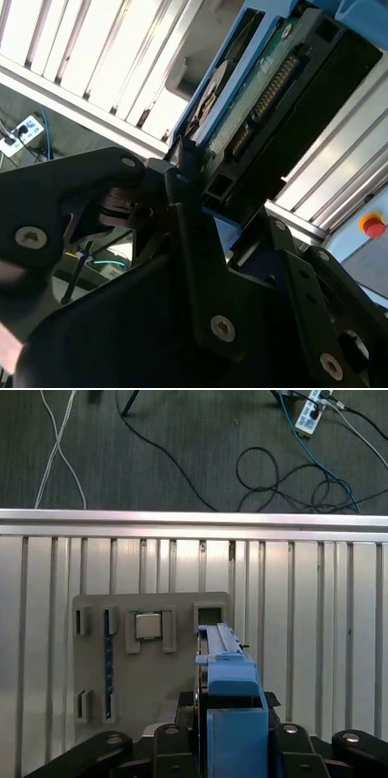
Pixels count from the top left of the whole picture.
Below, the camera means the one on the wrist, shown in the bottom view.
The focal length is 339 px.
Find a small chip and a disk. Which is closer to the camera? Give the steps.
Small chip: pixel (146, 626), depth ≈ 43.2 cm
Disk: pixel (221, 644), depth ≈ 18.1 cm
Depths: 18.1 < 43.2
Closer to the camera: disk
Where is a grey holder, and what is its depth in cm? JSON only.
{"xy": [95, 603], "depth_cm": 44.2}
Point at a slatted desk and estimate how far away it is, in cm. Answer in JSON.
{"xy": [358, 626], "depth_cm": 45.3}
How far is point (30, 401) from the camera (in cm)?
131.7
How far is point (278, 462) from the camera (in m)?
1.309
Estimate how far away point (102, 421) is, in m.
1.312
